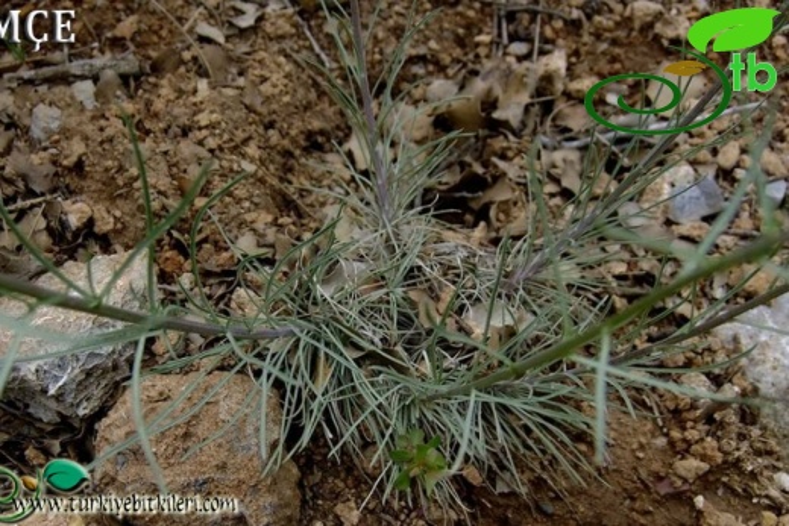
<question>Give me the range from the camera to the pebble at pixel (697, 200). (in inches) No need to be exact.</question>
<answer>22 inches.</answer>
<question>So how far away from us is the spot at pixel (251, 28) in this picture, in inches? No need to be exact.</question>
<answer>24 inches.</answer>
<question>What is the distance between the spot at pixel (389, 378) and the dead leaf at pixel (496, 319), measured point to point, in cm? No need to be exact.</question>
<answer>6 centimeters.</answer>
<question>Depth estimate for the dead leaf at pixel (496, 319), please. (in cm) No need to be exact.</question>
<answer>51 centimeters.</answer>
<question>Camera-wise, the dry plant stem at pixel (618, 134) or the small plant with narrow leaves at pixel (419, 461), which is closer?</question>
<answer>The small plant with narrow leaves.</answer>
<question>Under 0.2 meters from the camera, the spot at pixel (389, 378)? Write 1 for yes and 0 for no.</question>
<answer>0</answer>
